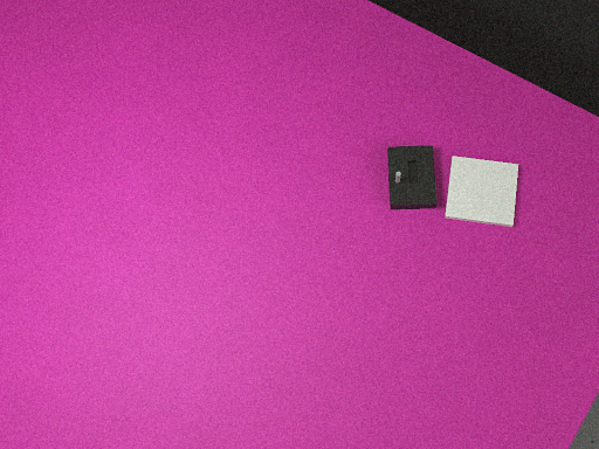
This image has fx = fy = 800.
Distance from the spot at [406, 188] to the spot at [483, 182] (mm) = 93 millimeters
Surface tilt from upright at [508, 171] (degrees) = 90°
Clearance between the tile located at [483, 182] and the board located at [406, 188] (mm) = 12 millimeters
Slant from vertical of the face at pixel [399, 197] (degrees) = 90°
